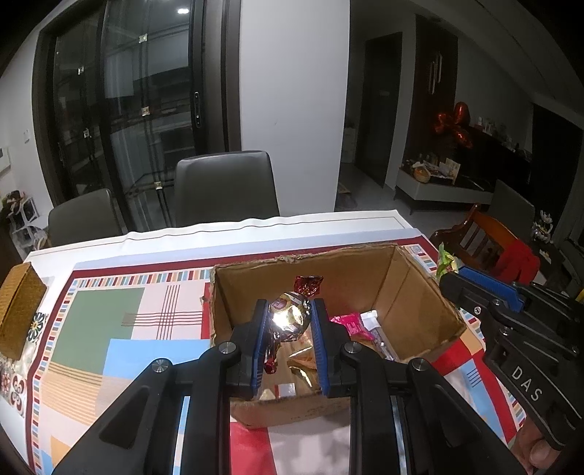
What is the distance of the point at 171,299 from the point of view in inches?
14.55

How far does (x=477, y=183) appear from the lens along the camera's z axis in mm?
2156

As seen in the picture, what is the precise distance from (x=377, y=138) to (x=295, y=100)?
208.4cm

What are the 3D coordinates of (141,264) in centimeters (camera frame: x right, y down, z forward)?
(-34.4, 3.7, 44.0)

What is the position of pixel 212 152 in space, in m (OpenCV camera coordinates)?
(-0.465, -0.587, 1.224)

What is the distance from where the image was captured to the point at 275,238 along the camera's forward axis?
52.5cm

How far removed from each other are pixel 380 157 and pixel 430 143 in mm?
755

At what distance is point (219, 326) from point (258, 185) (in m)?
0.68

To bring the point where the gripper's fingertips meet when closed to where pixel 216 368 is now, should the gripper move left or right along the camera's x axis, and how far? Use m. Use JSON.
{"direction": "left", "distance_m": 0.023}

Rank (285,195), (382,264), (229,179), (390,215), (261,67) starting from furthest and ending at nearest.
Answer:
1. (285,195)
2. (261,67)
3. (229,179)
4. (390,215)
5. (382,264)

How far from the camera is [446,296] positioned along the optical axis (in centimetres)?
12.0

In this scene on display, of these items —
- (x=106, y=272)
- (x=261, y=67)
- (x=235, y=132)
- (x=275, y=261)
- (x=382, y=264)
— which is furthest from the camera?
(x=235, y=132)

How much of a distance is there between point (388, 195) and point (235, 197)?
2224mm

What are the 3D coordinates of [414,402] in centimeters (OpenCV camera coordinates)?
(3.9, 4.8, 5.0)

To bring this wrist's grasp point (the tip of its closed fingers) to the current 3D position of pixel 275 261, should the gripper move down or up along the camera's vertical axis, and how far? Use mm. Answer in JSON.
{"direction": "up", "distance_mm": 21}

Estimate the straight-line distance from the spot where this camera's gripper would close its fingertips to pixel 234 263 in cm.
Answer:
11.7

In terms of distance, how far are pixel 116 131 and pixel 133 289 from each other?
1.28 meters

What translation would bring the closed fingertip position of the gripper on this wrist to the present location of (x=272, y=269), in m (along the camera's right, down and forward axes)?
(-0.018, -0.012, 0.114)

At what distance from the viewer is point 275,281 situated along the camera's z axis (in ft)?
0.84

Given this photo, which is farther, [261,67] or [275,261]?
[261,67]

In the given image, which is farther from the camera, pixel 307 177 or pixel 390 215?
pixel 307 177

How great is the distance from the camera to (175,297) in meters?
0.37

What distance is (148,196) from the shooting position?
51.63 inches

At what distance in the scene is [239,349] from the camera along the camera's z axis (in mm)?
76

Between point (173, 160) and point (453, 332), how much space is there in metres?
1.51

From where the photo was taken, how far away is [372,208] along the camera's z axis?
2.19 m

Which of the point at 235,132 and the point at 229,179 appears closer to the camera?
the point at 229,179
